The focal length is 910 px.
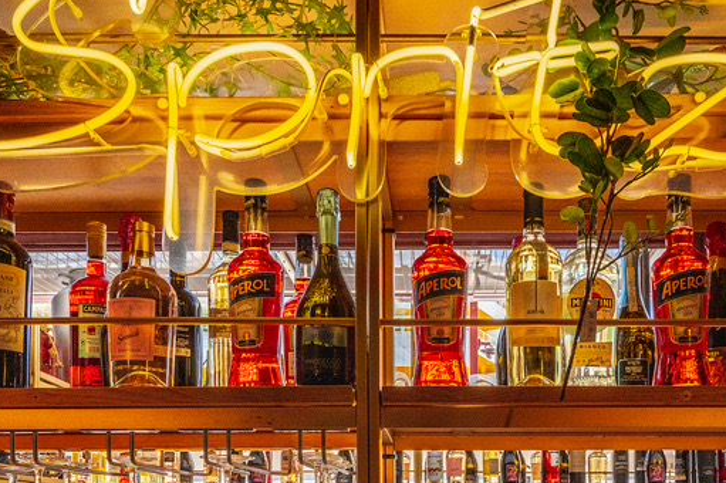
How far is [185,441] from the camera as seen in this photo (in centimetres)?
148

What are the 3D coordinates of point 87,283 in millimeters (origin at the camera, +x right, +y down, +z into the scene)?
(-508, 77, 1671)

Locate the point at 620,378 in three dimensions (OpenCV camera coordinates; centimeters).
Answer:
(47, 25, 168)

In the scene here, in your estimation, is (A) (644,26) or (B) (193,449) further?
(A) (644,26)

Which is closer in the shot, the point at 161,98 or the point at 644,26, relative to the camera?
the point at 161,98

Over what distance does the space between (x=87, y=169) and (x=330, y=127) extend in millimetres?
396

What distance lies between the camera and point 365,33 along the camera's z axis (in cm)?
140

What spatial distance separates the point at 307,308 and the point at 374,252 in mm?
483

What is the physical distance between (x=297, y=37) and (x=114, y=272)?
8.71ft

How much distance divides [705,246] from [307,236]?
0.76 metres

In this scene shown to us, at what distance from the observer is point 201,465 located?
3.17 m

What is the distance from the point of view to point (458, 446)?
1.53 metres

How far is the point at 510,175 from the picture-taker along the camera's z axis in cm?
156

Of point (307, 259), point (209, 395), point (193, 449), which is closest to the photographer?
point (209, 395)

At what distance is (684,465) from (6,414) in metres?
2.38

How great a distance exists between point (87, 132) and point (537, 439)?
87 centimetres

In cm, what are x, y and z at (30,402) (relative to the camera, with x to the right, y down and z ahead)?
(-46, 22, 126)

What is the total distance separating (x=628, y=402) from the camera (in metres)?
1.26

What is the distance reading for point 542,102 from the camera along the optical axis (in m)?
1.36

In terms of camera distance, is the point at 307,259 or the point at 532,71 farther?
the point at 307,259

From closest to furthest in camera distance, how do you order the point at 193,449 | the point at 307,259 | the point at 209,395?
the point at 209,395, the point at 193,449, the point at 307,259

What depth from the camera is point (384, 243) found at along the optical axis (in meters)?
1.73

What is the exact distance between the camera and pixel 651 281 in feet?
6.87
